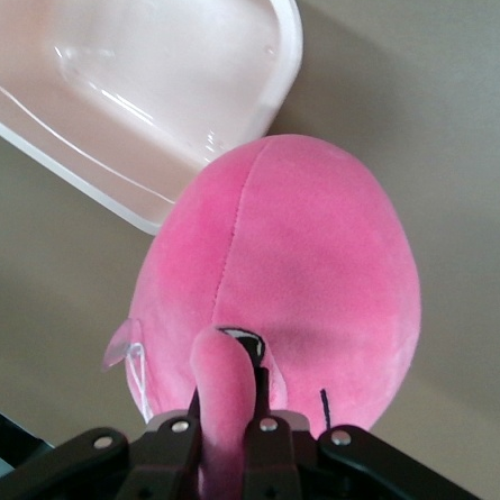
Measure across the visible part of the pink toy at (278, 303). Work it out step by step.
True span ≈ 14.3 cm
Endpoints: (137, 404), (396, 219)
Span in pixels = √((396 - 137)² + (404 - 219)²) = 318 px
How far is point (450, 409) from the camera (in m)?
0.52
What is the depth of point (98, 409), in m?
0.72
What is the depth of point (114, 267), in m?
0.60
